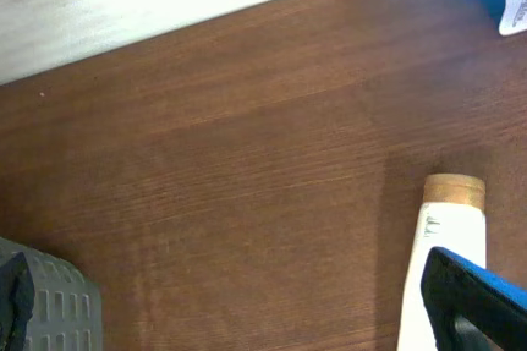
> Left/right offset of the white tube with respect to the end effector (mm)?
186 to the right
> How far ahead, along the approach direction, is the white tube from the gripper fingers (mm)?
192
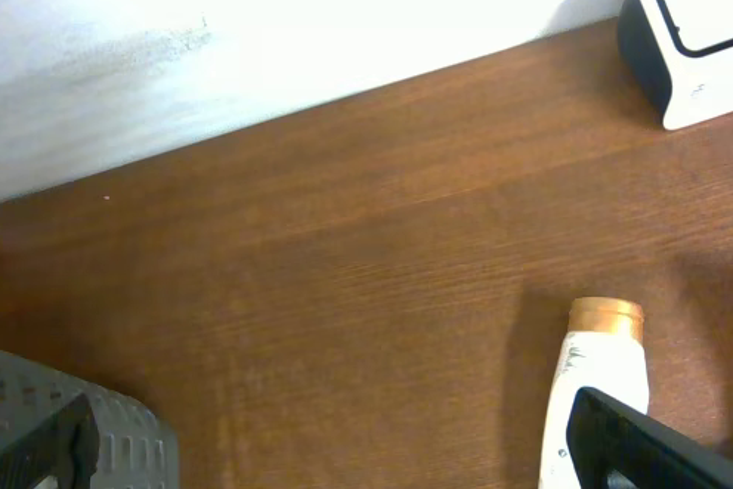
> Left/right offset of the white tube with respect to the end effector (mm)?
184 to the right
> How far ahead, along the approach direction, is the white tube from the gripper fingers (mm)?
190
